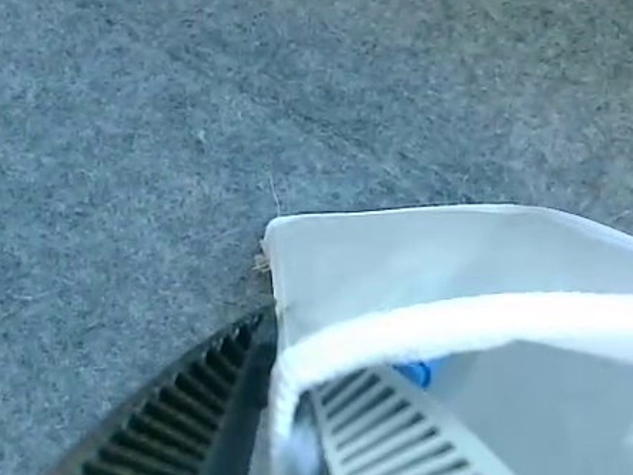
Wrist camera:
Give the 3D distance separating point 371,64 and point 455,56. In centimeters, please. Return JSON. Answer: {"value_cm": 3.5}
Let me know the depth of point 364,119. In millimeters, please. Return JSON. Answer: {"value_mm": 256}
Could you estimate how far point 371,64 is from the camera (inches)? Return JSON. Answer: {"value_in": 10.2}
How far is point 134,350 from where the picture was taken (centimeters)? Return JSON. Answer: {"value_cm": 23.8}
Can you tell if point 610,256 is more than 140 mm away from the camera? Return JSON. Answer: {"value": true}
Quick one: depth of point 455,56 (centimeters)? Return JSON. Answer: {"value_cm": 26.3}
